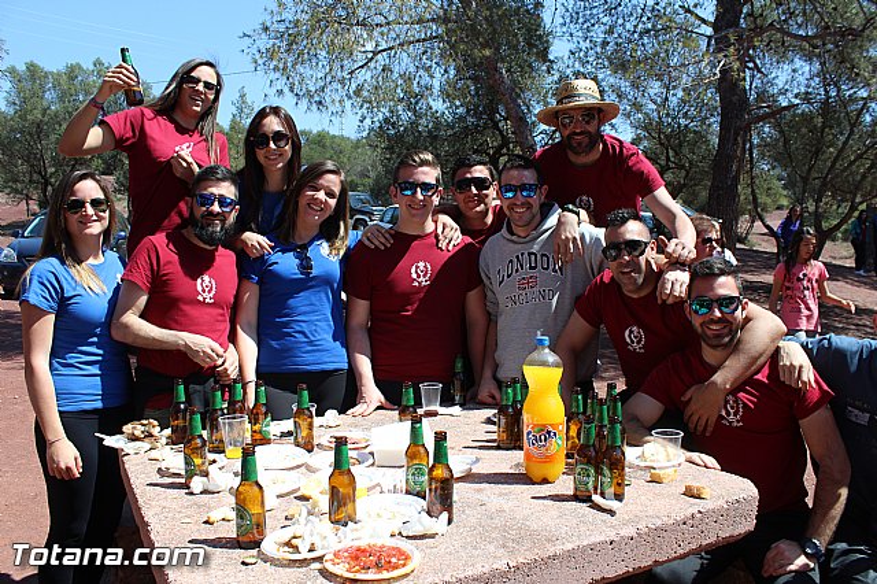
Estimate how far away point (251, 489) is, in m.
2.418
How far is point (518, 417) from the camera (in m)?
3.523
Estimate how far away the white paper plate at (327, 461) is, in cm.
323.6
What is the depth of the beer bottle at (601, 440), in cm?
290.8
